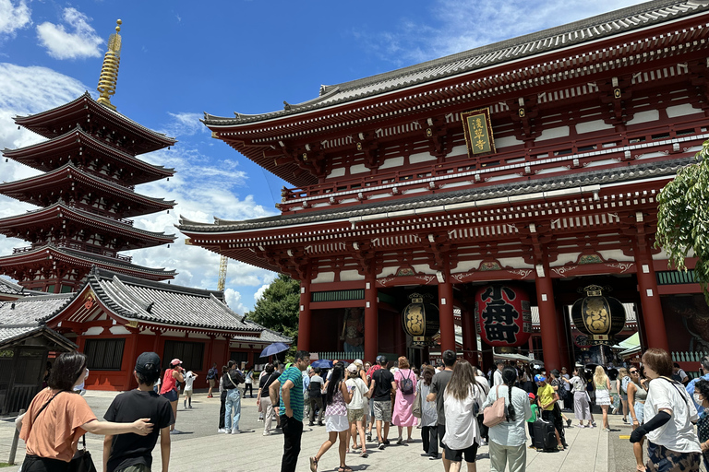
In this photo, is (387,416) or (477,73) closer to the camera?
(387,416)

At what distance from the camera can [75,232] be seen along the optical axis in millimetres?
32781

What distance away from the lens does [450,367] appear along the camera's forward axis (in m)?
6.55

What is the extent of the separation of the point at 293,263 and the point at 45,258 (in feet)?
79.2

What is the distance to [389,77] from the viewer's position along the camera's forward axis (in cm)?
2300

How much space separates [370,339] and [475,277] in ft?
14.2

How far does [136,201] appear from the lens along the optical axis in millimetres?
36156

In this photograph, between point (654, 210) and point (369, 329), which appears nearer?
point (654, 210)

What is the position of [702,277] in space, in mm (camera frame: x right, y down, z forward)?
(6287, 760, 7629)

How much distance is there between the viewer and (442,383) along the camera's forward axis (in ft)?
22.4

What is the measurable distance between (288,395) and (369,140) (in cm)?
1251

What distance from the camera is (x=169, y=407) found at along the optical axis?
3.62 metres

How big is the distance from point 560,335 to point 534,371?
7551mm

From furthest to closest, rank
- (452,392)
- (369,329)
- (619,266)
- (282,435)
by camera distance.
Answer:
(369,329), (619,266), (282,435), (452,392)

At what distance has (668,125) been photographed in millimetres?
12484

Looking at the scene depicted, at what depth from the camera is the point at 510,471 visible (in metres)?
5.14

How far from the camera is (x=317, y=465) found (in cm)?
683

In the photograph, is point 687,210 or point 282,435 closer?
point 687,210

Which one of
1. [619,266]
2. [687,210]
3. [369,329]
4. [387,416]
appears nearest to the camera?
[687,210]

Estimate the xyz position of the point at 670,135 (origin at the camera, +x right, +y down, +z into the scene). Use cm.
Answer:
(931, -298, 1241)

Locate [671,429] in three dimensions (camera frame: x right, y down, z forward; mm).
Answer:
(3184, 1942, 4234)

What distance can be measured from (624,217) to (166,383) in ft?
43.2

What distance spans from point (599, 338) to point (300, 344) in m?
10.2
